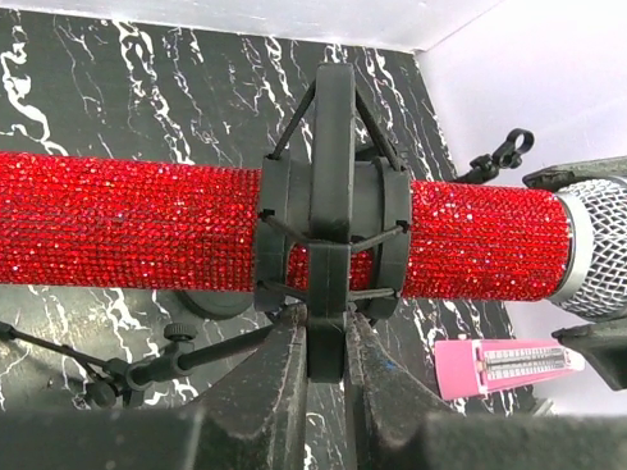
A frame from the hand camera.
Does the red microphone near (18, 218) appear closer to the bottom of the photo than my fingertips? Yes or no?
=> No
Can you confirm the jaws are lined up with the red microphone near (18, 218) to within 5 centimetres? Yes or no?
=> No
